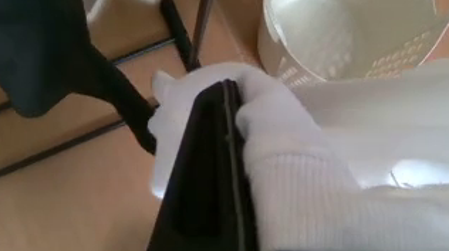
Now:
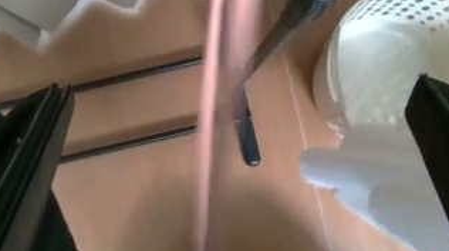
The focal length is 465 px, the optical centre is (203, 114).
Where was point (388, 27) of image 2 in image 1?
out of view
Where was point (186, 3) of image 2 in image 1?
[137, 1]
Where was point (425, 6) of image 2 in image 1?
out of view
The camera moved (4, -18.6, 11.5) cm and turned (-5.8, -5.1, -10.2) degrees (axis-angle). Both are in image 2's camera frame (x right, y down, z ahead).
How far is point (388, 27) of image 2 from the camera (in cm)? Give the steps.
Same point in image 1: out of view, so can't triangulate
Depth ≈ 111.3 cm
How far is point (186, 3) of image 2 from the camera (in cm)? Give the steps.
Same point in image 1: (137, 1)
Lens distortion: small
Corrected for the turn = (137, 1) rotated by (5.8, 5.1, 10.2) degrees = (203, -56)
Disparity in y = -56 − 3 = -59 px
Pixels from centre = -56 − 114 = -170 px
Depth = (focal length × move down − pixels from centre × move ahead) / disparity = (465 × (-18.6) − (-170) × 11.5) / (-59) = (-8649 − (-1955)) / (-59) = -6694 / (-59) = 113.5 cm
